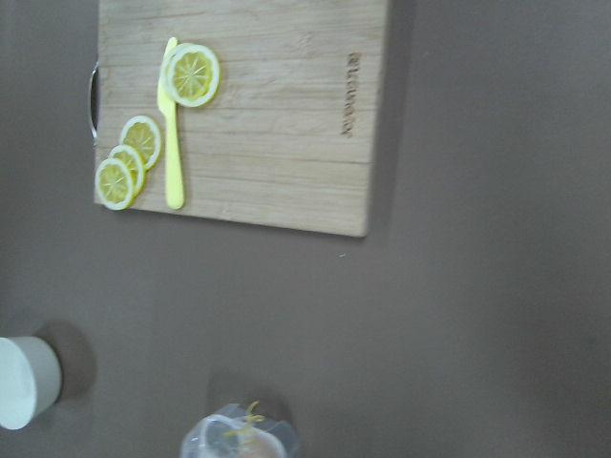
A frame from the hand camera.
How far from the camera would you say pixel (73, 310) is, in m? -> Close to 0.570 m.
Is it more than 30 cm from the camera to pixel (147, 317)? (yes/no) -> yes
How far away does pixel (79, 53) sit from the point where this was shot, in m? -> Roughly 0.532 m from the viewpoint.
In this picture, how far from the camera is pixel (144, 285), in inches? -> Around 20.3 in.
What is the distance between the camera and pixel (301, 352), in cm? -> 43.8 cm.
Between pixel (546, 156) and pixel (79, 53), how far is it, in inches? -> They're about 20.5 in apart.
